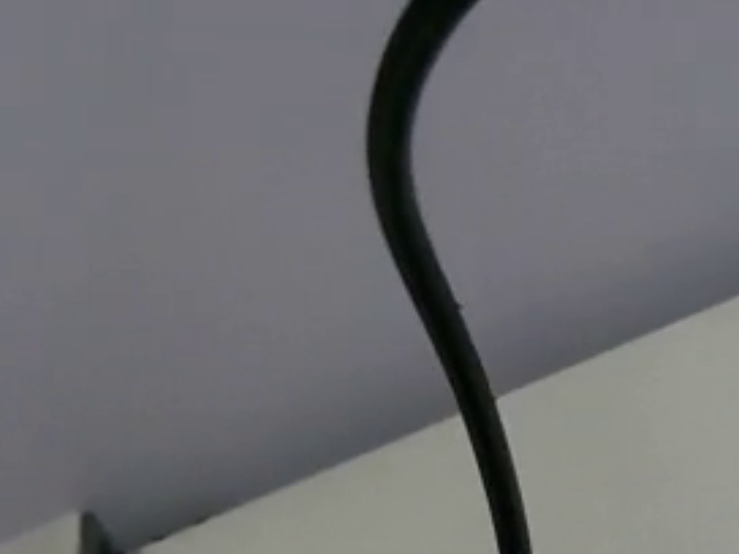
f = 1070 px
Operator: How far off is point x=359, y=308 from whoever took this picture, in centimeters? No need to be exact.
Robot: 70 cm
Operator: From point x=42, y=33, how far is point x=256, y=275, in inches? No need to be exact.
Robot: 7 in
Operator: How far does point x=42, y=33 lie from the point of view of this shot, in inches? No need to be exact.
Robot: 24 in
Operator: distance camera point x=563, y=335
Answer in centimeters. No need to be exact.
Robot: 73 cm
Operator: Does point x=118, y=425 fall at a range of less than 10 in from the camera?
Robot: No
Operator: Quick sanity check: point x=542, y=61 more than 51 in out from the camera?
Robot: No
